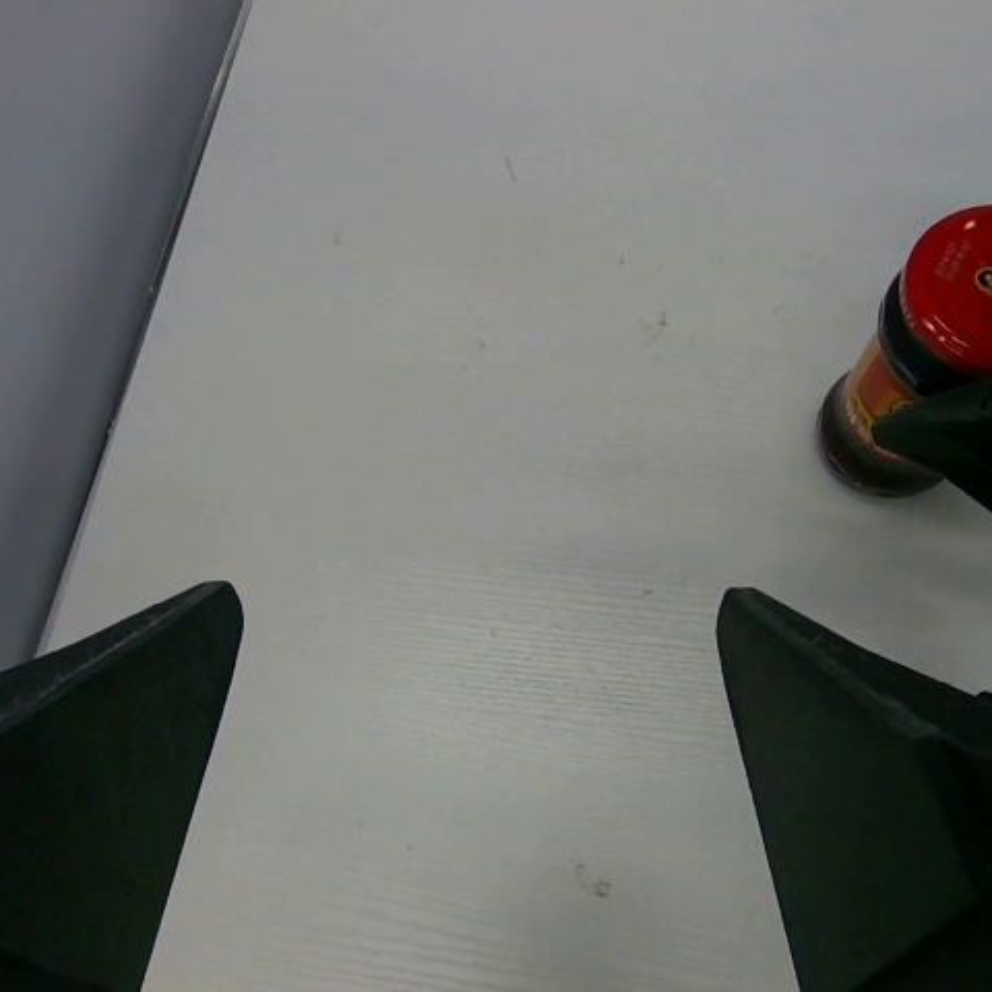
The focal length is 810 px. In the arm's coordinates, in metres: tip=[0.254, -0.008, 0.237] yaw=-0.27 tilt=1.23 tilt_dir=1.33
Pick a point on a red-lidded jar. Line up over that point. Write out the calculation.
Red-lidded jar: at (974, 288)
Spot straight below the gripper: (545, 720)
Offset right in the image ≈ 0.152 m
Offset up in the image ≈ 0.125 m
Image right, in the arm's axes = (cos(yaw), sin(yaw)) = (cos(-0.27), sin(-0.27)) = (0.964, -0.267)
Image up, in the arm's axes = (-sin(yaw), cos(yaw)) = (0.267, 0.964)
Move = offset right × image right + offset up × image up = 0.152 × (0.964, -0.267) + 0.125 × (0.267, 0.964) = (0.180, 0.080) m
Target = tip + move = (0.254, -0.008) + (0.180, 0.080) = (0.434, 0.072) m
Length of the move = √(0.180² + 0.080²) = 0.197 m
Lined up before the move (within 0.02 m)? 0.197 ≥ 0.02, so no
